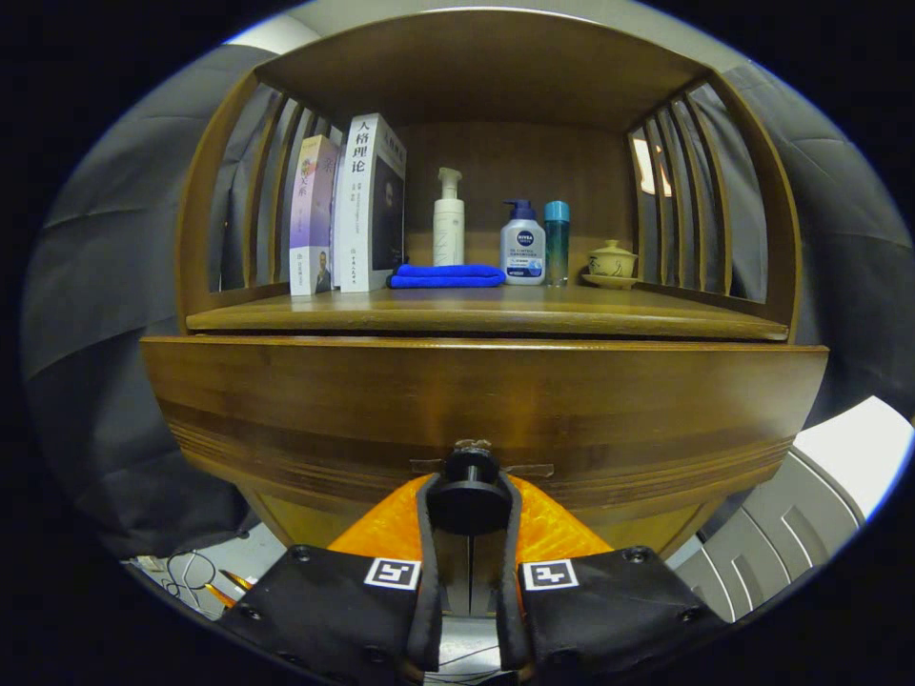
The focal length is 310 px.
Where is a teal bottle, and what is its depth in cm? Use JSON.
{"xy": [557, 240], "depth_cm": 38.8}
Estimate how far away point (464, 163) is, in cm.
43.5
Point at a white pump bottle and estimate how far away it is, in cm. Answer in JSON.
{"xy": [449, 221], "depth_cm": 37.7}
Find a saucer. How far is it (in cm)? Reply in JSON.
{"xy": [611, 281], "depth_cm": 40.0}
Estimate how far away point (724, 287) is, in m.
0.252
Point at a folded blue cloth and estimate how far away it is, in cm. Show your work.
Pixel: (447, 276)
Edges: (391, 277), (505, 275)
Size in the image = √((505 - 391)² + (277 - 275)²) = 114 px
True size ≈ 13.2 cm
Distance from the camera = focal length × true size / size in the image = 310 × 13.2 / 114 = 35.9 cm
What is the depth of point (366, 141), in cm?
25.8
